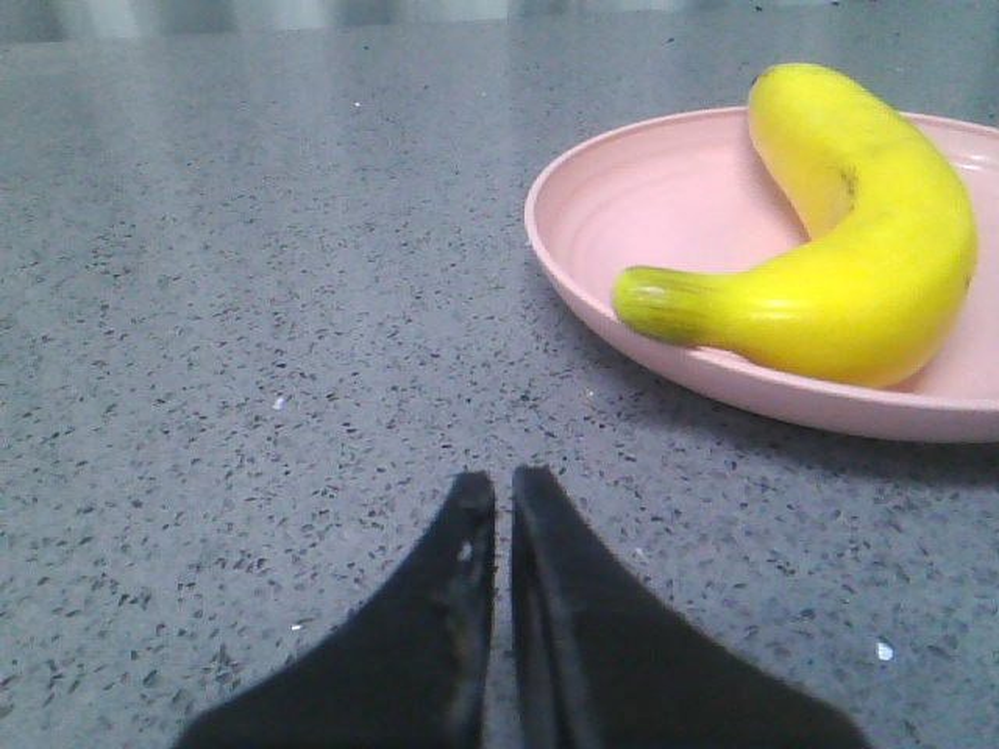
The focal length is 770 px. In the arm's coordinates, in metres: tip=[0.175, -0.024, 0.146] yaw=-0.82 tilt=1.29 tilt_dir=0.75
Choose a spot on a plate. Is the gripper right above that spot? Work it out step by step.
Plate: pixel (675, 191)
Going straight down, the gripper lands at: (490, 709)
Error right in the image ≈ 0.073 m
Error up in the image ≈ 0.214 m
Image right, in the arm's axes = (cos(yaw), sin(yaw)) = (cos(-0.82), sin(-0.82)) = (0.682, -0.731)
Image up, in the arm's axes = (-sin(yaw), cos(yaw)) = (0.731, 0.682)
Move = error right × image right + error up × image up = 0.073 × (0.682, -0.731) + 0.214 × (0.731, 0.682) = (0.206, 0.093) m
New position = tip + move = (0.175, -0.024) + (0.206, 0.093) = (0.381, 0.069) m
Distance to move = √(0.206² + 0.093²) = 0.226 m
Lined up (within 0.02 m)? 0.226 ≥ 0.02, so no
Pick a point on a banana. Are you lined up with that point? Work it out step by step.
Banana: pixel (854, 308)
Going straight down, the gripper lands at: (490, 709)
Error right in the image ≈ 0.082 m
Error up in the image ≈ 0.075 m
Image right, in the arm's axes = (cos(yaw), sin(yaw)) = (cos(-0.82), sin(-0.82)) = (0.682, -0.731)
Image up, in the arm's axes = (-sin(yaw), cos(yaw)) = (0.731, 0.682)
Move = error right × image right + error up × image up = 0.082 × (0.682, -0.731) + 0.075 × (0.731, 0.682) = (0.111, -0.009) m
New position = tip + move = (0.175, -0.024) + (0.111, -0.009) = (0.286, -0.033) m
Distance to move = √(0.111² + (-0.009)²) = 0.111 m
Lined up (within 0.02 m)? 0.111 ≥ 0.02, so no
